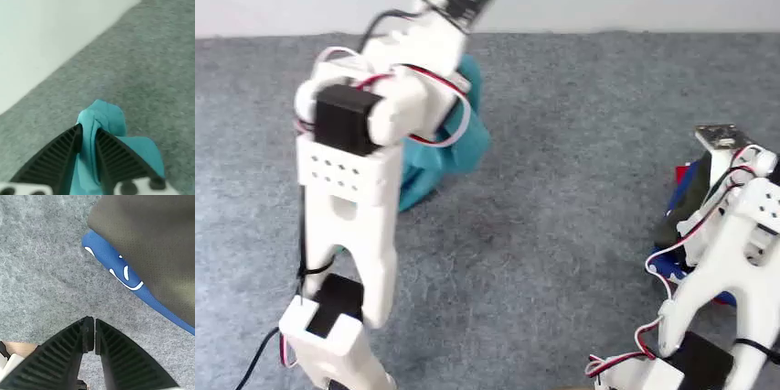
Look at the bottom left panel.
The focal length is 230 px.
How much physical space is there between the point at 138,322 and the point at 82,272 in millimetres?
80

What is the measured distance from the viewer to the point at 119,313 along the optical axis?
0.23 m

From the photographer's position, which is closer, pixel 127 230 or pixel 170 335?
pixel 127 230

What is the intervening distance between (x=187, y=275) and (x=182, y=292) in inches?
0.43

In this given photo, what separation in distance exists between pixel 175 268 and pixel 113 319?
4.67 inches

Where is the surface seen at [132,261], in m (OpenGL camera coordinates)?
(0.022, 0.019, -0.138)

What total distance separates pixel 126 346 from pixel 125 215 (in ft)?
0.23

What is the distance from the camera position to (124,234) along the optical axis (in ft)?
0.43

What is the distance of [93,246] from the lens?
165 mm

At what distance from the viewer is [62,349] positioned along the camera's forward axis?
0.342 ft

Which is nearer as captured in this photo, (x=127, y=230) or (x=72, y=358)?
(x=72, y=358)

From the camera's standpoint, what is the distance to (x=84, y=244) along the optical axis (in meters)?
0.17

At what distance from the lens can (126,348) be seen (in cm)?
10.7

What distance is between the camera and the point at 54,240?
20.1 cm

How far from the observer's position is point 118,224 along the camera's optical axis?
0.424ft

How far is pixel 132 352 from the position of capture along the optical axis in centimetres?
10.4

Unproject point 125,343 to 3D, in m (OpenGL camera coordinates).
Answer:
(0.014, -0.025, -0.111)

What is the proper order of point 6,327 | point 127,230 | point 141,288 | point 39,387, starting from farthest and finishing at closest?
point 6,327
point 141,288
point 127,230
point 39,387

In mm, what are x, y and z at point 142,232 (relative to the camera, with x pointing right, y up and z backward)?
(26, 34, -127)

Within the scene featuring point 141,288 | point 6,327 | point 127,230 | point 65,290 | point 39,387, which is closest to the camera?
point 39,387

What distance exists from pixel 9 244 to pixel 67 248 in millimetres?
52

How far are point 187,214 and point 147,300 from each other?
0.216 feet

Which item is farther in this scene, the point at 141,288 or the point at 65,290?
the point at 65,290
